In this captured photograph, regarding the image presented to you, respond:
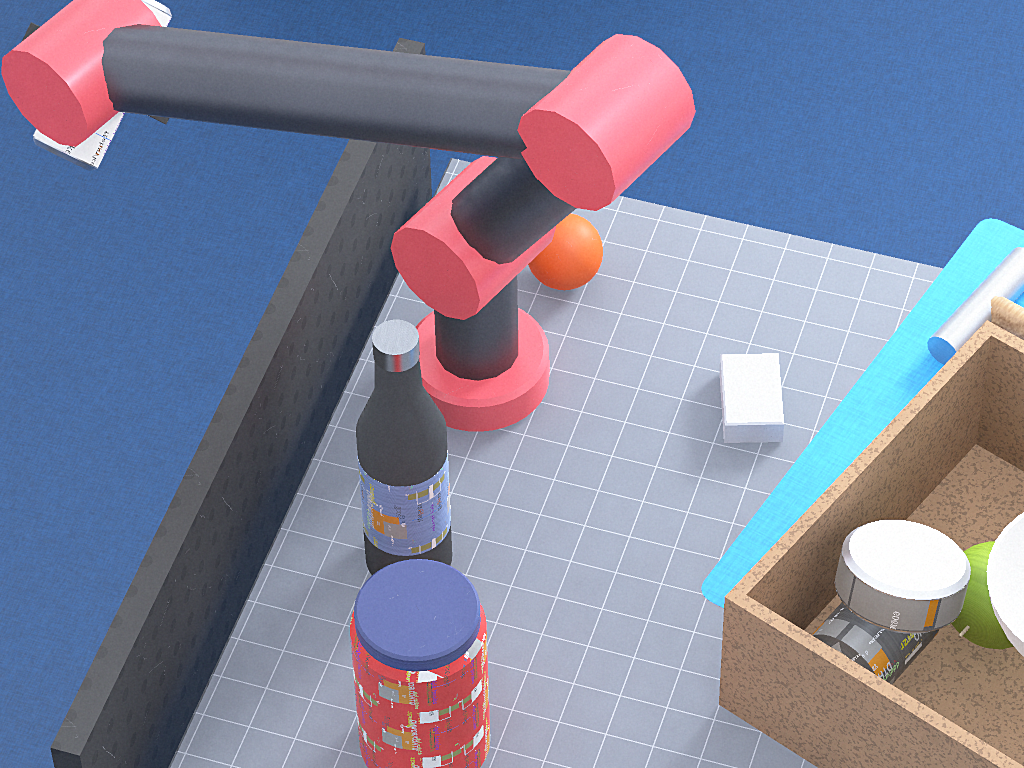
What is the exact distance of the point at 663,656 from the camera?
2.329 meters

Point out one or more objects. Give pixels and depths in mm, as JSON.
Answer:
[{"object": "block", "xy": [751, 398], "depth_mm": 2445}, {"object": "ball", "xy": [569, 255], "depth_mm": 2503}]

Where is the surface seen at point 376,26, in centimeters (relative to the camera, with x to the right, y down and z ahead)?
(-15.6, -41.0, 396.5)

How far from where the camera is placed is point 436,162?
3.824m

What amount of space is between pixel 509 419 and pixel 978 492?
1.095 ft

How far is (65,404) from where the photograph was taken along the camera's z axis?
360.5 cm

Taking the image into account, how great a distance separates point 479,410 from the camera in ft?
7.989

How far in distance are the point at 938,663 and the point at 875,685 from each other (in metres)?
0.164

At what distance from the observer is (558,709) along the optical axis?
230.2cm

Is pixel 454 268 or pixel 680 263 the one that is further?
pixel 680 263

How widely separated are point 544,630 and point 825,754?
218 mm

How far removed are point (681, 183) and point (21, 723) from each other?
97.2 centimetres

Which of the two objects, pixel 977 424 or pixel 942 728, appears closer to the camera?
pixel 942 728

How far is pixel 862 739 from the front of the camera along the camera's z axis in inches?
86.99

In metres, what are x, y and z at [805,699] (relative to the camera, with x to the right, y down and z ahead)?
(0.189, 0.203, 2.225)

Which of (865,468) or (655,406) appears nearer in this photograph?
(865,468)

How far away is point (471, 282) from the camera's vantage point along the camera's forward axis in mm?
2329

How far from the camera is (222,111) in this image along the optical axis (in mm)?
2261
